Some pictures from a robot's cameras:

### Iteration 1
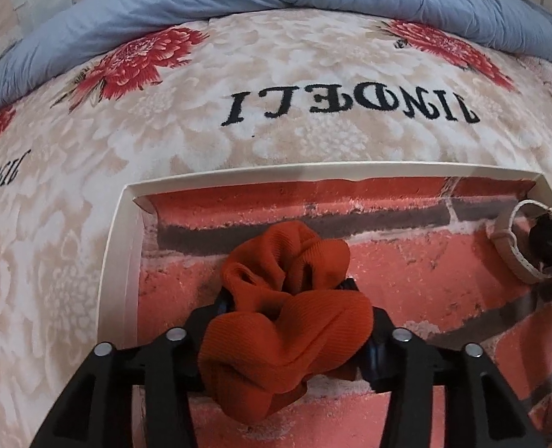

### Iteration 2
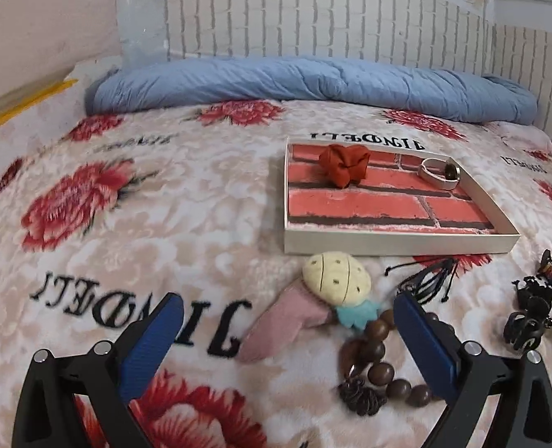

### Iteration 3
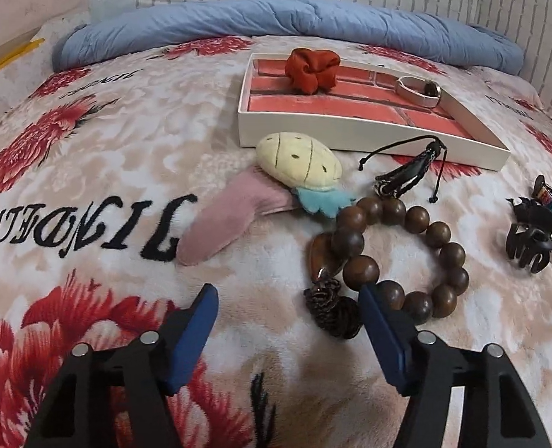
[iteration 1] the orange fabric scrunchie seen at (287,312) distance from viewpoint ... 3 inches
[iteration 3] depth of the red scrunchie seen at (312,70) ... 11 inches
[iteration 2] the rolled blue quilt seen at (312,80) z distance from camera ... 30 inches
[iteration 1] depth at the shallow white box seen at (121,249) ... 5 inches
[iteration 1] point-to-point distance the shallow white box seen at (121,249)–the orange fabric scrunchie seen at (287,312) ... 4 inches
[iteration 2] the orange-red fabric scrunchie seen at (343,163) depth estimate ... 13 inches
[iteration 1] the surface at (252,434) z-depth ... 4 inches
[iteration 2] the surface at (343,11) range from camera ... 35 inches
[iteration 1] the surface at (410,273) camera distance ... 5 inches
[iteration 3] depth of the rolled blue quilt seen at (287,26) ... 25 inches
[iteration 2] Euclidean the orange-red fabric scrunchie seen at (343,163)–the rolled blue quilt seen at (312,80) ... 23 inches
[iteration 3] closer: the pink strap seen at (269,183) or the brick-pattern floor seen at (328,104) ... The pink strap
